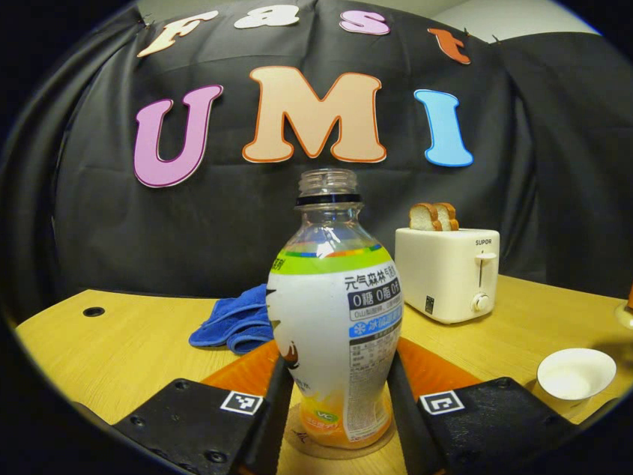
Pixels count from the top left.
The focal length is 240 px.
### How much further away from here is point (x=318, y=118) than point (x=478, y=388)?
Around 48.3cm, I think.

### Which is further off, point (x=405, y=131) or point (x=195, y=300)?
I'd go with point (x=405, y=131).

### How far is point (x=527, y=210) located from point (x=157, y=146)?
I get 125.1cm.

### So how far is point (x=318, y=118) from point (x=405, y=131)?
About 25.7cm.

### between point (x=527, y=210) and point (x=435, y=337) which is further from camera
I think point (x=527, y=210).

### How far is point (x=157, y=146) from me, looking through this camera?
It's about 51.6cm away.

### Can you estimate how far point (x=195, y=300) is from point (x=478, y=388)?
Roughly 54.3cm in a straight line.

